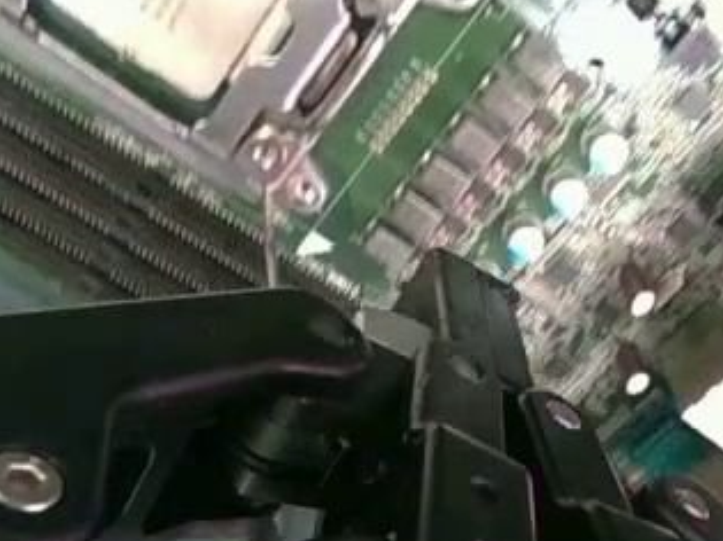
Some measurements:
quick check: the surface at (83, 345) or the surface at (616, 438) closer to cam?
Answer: surface at (83, 345)
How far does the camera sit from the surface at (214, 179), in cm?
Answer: 21.0
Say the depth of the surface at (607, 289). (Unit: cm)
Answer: 21.6
